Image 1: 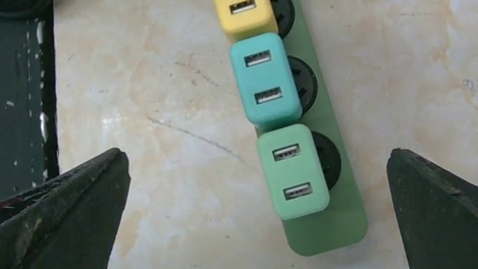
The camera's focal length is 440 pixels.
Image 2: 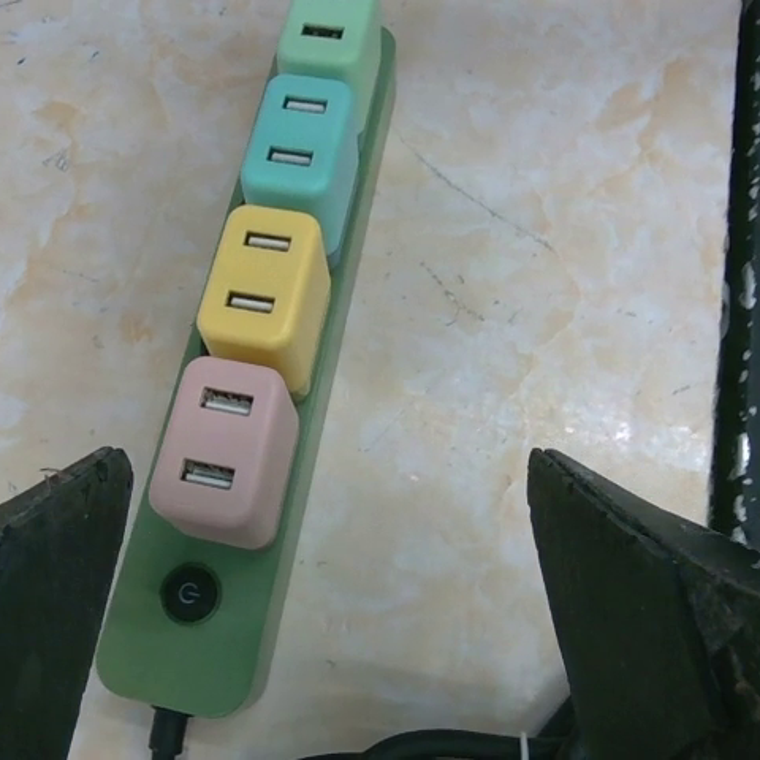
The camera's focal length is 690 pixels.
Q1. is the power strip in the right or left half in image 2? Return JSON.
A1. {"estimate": "left"}

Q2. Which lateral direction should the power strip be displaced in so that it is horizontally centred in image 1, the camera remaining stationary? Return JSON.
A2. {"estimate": "left"}

